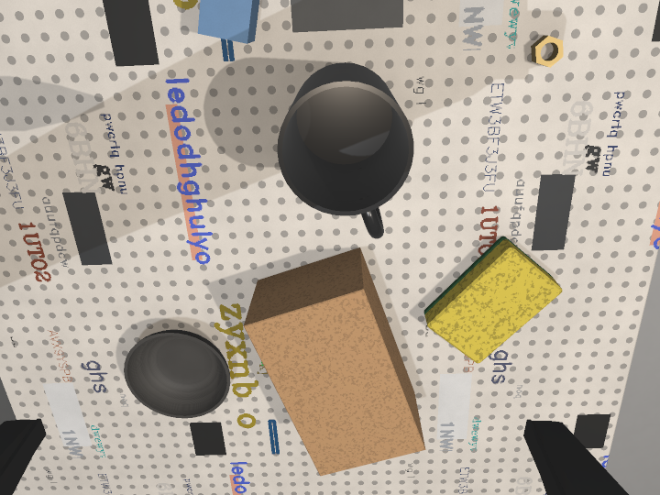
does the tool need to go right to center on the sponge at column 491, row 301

yes

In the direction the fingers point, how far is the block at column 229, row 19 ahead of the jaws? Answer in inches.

approximately 12.0 inches

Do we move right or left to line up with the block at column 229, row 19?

left

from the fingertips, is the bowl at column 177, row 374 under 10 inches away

no

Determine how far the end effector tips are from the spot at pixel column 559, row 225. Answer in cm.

approximately 40.2 centimeters

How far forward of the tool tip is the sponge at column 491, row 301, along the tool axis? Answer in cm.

approximately 30.5 centimeters

